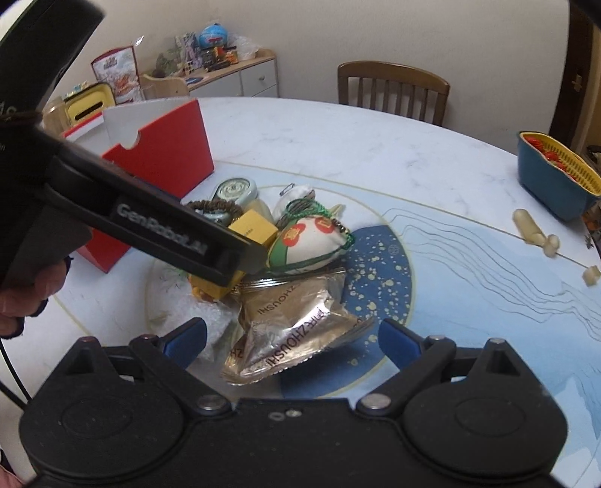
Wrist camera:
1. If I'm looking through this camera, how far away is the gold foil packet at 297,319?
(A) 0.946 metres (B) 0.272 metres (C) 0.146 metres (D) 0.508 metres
C
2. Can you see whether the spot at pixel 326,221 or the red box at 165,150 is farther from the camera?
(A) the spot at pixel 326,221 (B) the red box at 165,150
B
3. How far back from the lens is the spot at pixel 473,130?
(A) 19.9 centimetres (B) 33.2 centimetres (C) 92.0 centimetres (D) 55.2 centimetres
C
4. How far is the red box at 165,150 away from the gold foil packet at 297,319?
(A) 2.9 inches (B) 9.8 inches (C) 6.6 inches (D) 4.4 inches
B
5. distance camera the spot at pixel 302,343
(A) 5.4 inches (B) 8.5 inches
A
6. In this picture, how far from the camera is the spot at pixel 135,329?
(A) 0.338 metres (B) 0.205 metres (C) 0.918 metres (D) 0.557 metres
B
